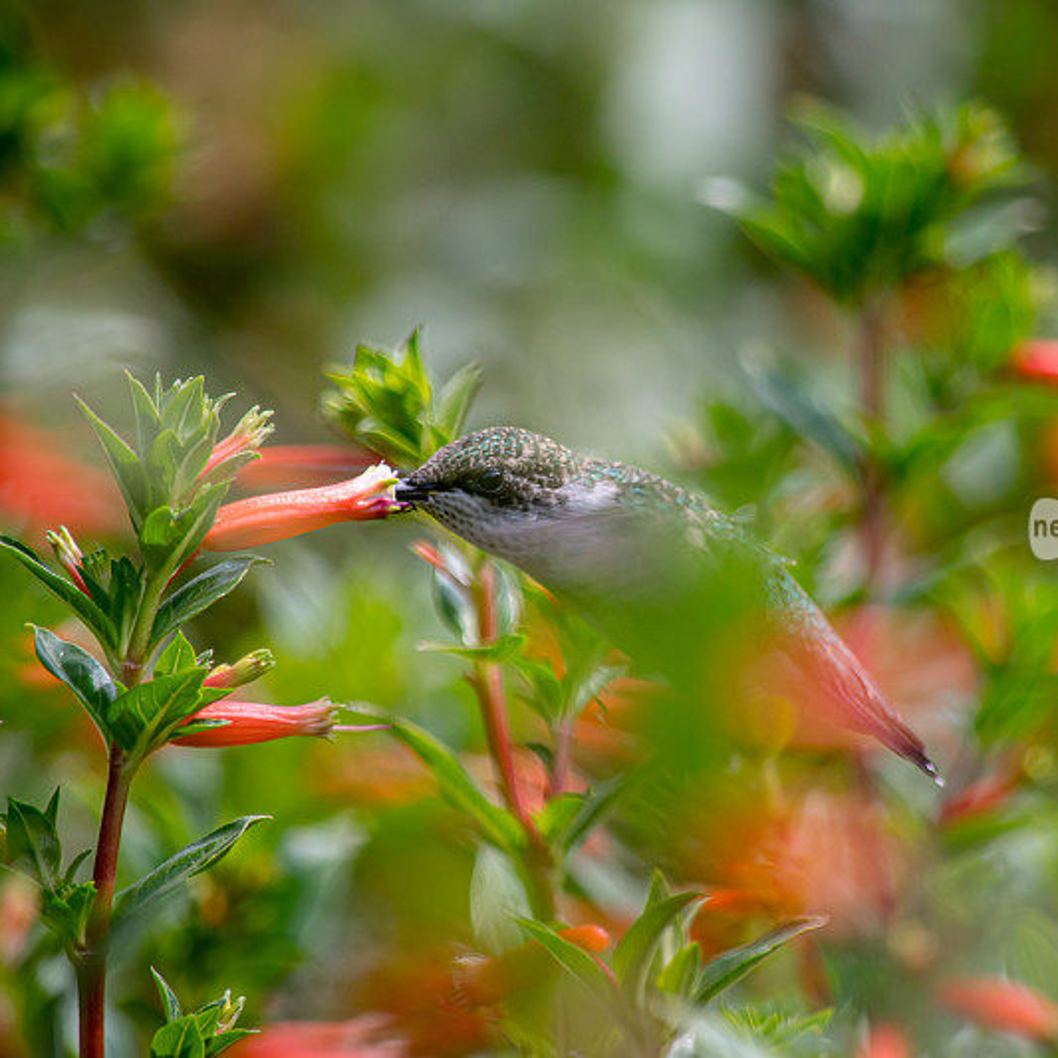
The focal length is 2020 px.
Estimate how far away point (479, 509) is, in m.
0.247
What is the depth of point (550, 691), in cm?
26.9
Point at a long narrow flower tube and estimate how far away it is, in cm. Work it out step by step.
Pixel: (302, 511)
Edge pixels: (207, 536), (394, 487)
Apparent span = sqrt((394 - 207)**2 + (536 - 487)**2) = 193 px
Physical span ~ 2.4 cm
Depth = focal length * physical span / apparent span = 2020 * 2.4 / 193 = 25.1 cm
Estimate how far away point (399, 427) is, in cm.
26.7
